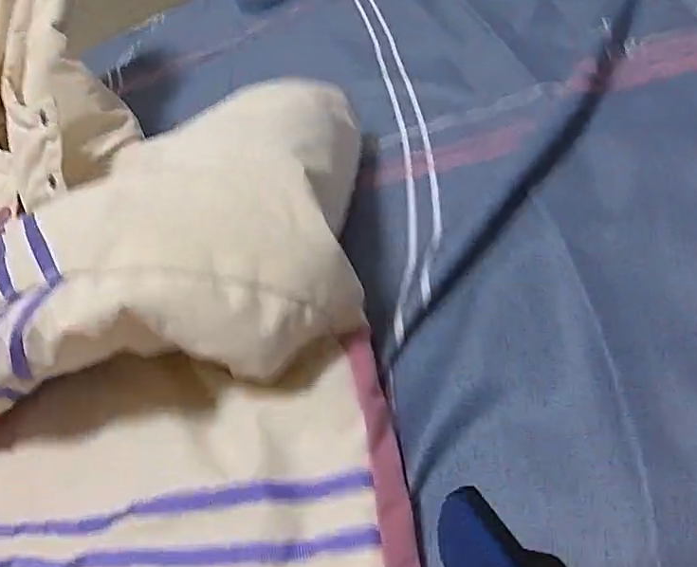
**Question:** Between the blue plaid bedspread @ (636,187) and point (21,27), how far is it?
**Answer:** Around 465 millimetres

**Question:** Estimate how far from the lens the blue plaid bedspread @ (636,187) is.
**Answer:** Around 263 millimetres

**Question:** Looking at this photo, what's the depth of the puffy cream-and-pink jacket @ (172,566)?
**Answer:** Around 177 millimetres

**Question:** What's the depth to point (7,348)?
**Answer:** Around 223 millimetres

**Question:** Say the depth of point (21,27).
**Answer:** Around 404 millimetres

